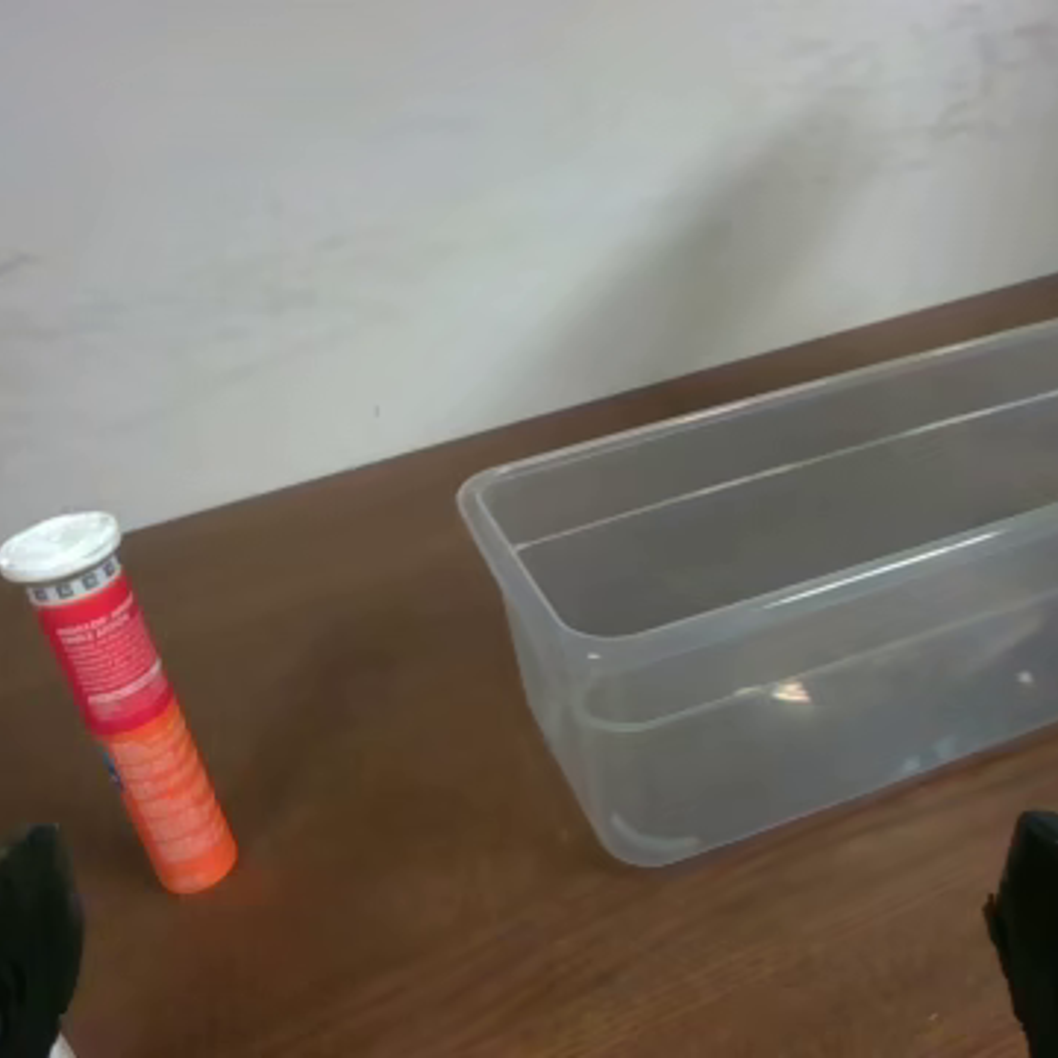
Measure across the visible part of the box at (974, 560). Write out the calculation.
Physical span ≈ 15.7 cm
Opposite edges: (906, 361), (1033, 730)
Span in pixels = √((1033 − 906)² + (730 − 361)²) = 390 px
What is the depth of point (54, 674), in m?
0.475
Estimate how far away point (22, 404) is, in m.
0.568
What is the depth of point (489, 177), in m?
0.614
